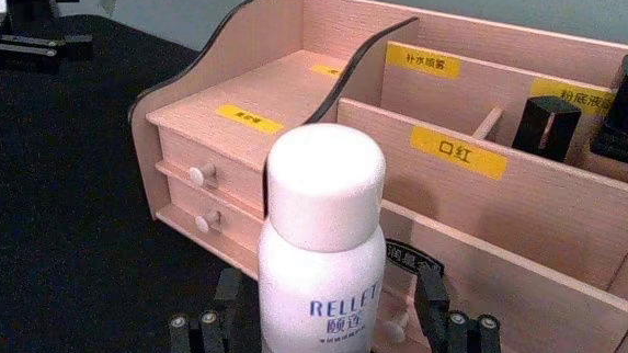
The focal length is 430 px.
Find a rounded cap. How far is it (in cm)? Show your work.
Location: (326, 169)
Opposite edges: (326, 124), (326, 251)
Size in pixels = 251 - 124 = 127 px
Real size: about 3.9 cm
Distance = focal length * real size / size in pixels = 430 * 3.9 / 127 = 13.2 cm
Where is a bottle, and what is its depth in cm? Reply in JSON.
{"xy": [320, 243], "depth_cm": 12.7}
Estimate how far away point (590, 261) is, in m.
0.21
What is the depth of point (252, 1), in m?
0.33
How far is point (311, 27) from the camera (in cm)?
38.4
